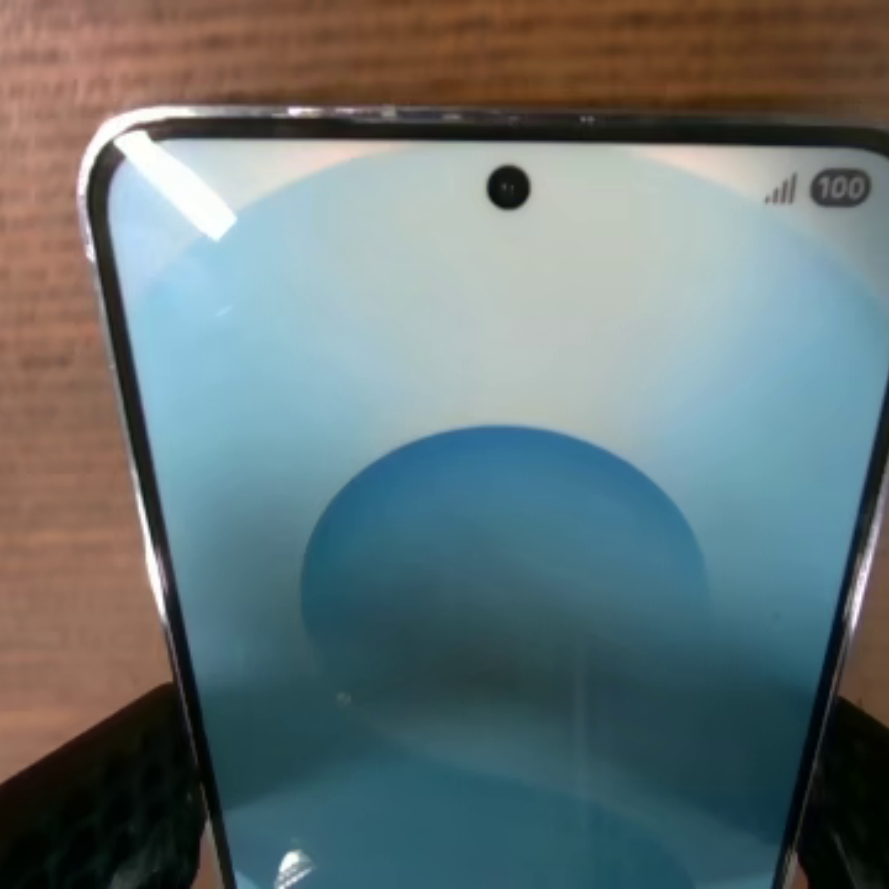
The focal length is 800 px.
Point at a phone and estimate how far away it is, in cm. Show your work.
Position in the image: (517, 337)
Endpoints: (139, 498), (880, 498)
Span in the image = 880 − 139 = 741 px
Real span ≈ 6.9 cm
Distance from the camera = focal length × real span ÷ span in the image = 800 × 6.9 ÷ 741 = 7.4 cm
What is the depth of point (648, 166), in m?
0.06
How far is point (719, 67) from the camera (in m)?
0.07
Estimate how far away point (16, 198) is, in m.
0.07
